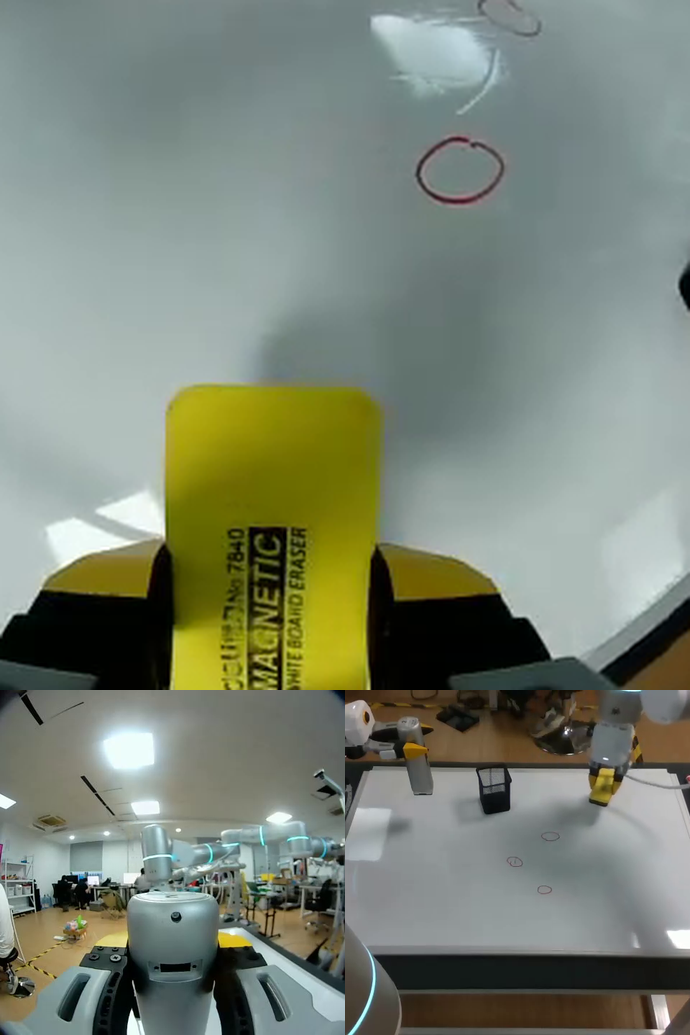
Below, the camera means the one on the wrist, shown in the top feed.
the eraser at (x=271, y=539) or the spot at (x=357, y=250) nearer camera: The eraser at (x=271, y=539).
nearer item, the spot at (x=658, y=434) vs the spot at (x=10, y=518): The spot at (x=10, y=518).
the spot at (x=208, y=486) vs the spot at (x=241, y=187) nearer: The spot at (x=208, y=486).
straight-line distance the spot at (x=10, y=518) to the eraser at (x=271, y=539): 14.4 cm.
